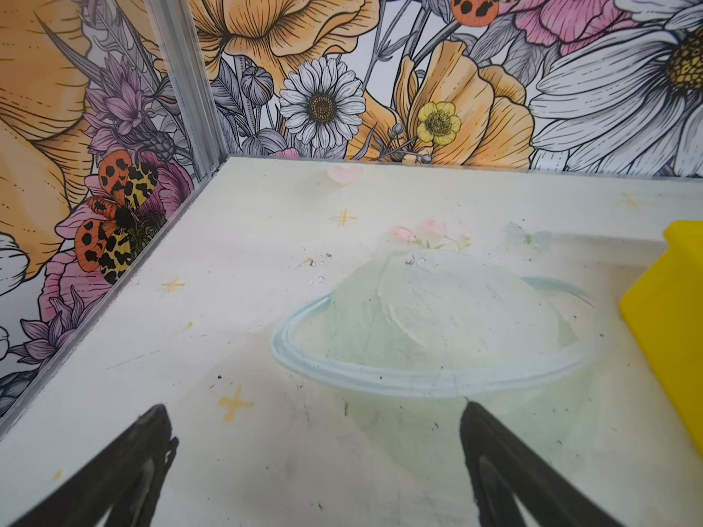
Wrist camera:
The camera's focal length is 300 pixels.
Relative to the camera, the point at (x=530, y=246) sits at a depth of 323 mm.
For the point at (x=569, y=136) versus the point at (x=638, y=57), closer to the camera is the point at (x=638, y=57).
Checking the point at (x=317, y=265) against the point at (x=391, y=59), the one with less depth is the point at (x=317, y=265).
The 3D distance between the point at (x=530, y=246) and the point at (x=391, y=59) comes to 273 mm.
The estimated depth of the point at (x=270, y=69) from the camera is 406 mm.
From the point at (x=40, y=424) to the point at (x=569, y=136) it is 620 mm.
